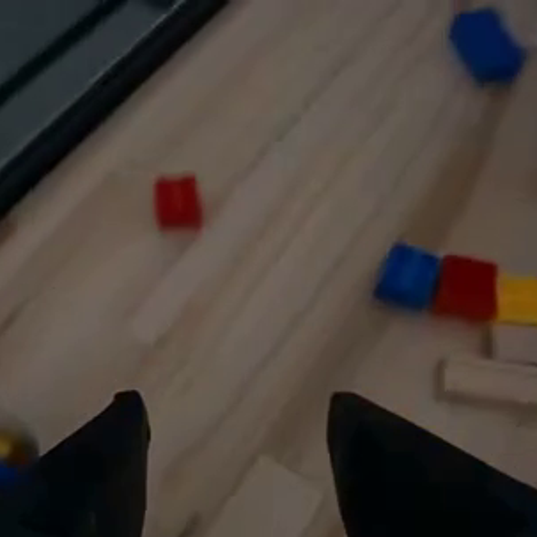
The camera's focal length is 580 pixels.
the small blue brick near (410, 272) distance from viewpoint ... 36.0 cm
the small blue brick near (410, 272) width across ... 3.2 cm
